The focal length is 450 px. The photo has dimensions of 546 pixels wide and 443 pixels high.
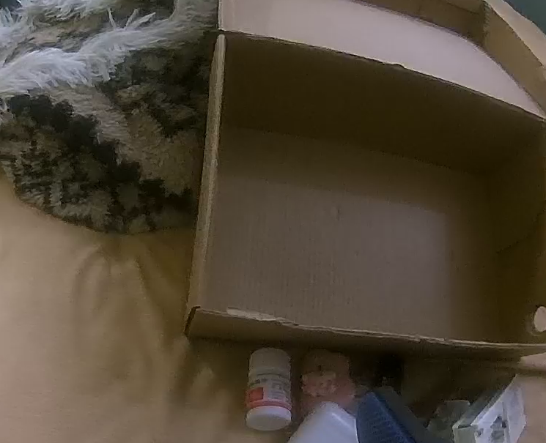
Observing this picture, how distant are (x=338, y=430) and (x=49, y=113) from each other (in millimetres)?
292

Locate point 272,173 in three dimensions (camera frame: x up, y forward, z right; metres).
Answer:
(0.039, 0.366, 0.000)

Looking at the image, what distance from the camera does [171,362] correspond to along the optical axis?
0.273 metres

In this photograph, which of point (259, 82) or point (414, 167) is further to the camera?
point (414, 167)

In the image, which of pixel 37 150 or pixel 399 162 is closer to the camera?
pixel 37 150

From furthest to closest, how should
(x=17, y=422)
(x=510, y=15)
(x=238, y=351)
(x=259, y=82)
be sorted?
(x=510, y=15) > (x=259, y=82) > (x=238, y=351) > (x=17, y=422)

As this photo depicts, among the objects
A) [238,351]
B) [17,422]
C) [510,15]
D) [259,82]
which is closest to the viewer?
[17,422]

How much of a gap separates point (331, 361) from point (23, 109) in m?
0.289

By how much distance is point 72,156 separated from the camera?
31.7 centimetres

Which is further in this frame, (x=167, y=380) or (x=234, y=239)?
(x=234, y=239)

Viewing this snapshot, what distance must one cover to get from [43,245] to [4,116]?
0.111m

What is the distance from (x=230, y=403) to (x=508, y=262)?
10.78 inches

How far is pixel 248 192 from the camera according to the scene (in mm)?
354

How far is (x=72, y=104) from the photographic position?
0.989ft

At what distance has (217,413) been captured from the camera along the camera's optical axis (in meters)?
0.259

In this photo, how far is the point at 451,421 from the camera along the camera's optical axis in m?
0.246

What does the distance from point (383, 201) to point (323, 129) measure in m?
0.078

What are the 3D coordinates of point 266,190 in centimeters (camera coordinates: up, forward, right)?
(2.5, 35.8, -0.5)

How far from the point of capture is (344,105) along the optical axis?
13.47 inches

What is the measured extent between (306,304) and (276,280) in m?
0.028

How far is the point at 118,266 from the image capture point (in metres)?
0.313

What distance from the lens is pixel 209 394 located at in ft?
0.874

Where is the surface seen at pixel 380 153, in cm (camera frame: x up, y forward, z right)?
(6.1, 39.9, 9.8)
